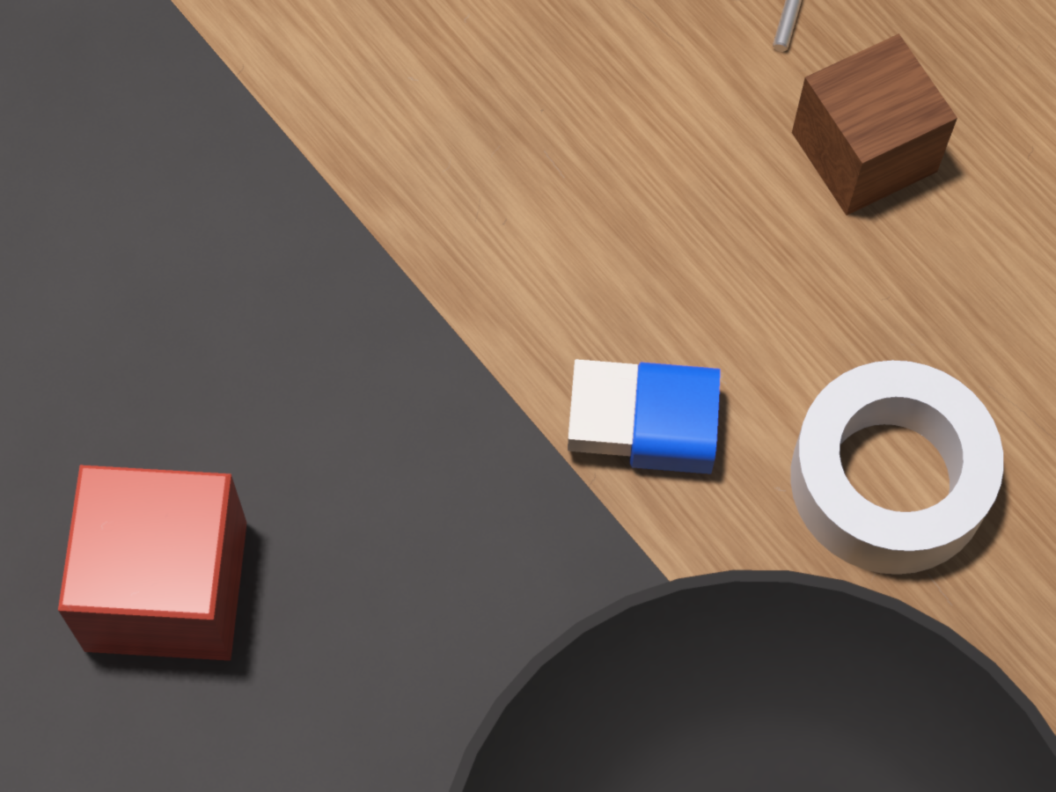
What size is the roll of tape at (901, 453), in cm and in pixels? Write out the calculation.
Physical size ≈ 5.6 cm
Edges: (856, 566), (936, 368)
Size in the image = √((936 - 856)² + (566 - 368)²) = 214 px
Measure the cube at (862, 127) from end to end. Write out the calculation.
Physical size ≈ 4.2 cm
Edges: (806, 155), (939, 91)
Size in the image = √((939 - 806)² + (155 - 91)²) = 148 px
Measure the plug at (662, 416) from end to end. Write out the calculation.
Physical size ≈ 3.8 cm
Edges: (570, 409), (717, 421)
Size in the image = √((717 - 570)² + (421 - 409)²) = 147 px
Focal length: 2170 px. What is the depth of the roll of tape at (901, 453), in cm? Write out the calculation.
Depth = focal length × physical size / size in the image = 2170 × 5.6 / 214 = 56.8 cm
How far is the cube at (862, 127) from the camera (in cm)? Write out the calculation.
Depth = focal length × physical size / size in the image = 2170 × 4.2 / 148 = 61.6 cm
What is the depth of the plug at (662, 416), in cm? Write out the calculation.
Depth = focal length × physical size / size in the image = 2170 × 3.8 / 147 = 56.1 cm
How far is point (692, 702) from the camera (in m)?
0.54
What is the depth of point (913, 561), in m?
0.56
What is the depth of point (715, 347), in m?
0.59
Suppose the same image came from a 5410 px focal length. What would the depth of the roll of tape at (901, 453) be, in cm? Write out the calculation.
Depth = focal length × physical size / size in the image = 5410 × 5.6 / 214 = 141.6 cm
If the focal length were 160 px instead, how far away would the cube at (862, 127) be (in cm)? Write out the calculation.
Depth = focal length × physical size / size in the image = 160 × 4.2 / 148 = 4.5 cm
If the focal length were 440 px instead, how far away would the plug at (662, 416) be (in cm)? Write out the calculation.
Depth = focal length × physical size / size in the image = 440 × 3.8 / 147 = 11.4 cm
